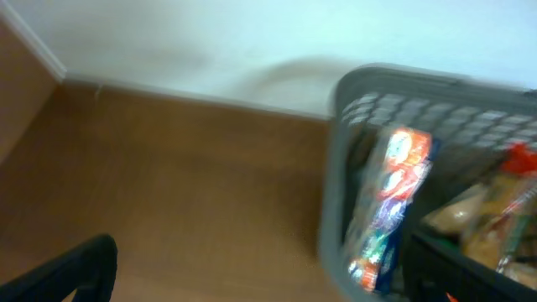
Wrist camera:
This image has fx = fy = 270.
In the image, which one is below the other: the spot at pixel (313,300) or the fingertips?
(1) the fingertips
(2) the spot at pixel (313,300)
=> 2
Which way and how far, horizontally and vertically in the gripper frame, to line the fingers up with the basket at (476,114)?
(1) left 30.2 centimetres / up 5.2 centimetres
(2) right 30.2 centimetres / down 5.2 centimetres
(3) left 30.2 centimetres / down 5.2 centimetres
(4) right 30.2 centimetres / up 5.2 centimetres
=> 2
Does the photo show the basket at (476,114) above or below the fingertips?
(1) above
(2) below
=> 1
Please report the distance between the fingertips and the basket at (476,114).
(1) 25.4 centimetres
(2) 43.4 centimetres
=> 2
